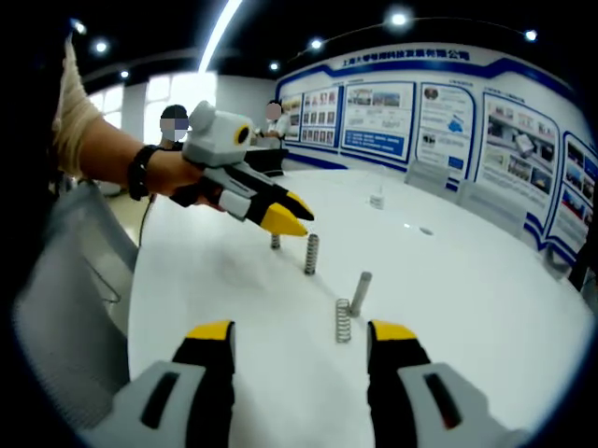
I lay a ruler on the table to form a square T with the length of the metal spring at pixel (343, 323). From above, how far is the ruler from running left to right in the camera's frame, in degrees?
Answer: 5°
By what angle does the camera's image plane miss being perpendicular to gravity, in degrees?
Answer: 65°
